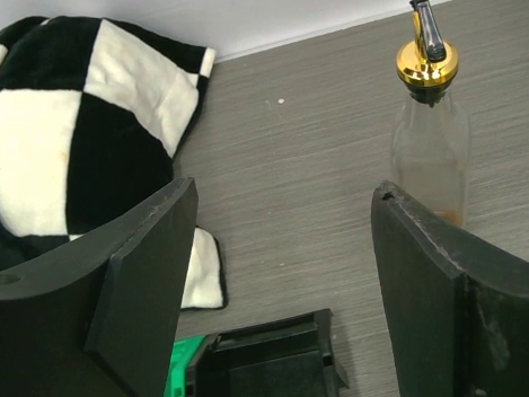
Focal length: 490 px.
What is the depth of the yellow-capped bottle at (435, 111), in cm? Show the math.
Real size ~ 4.1 cm
Endpoints: (400, 111), (464, 111)
Apparent size = 464 - 400 = 64 px
Depth = focal length * real size / apparent size = 490 * 4.1 / 64 = 31.4 cm
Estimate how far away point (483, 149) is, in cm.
53.1
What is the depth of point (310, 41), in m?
0.701
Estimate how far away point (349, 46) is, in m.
0.676
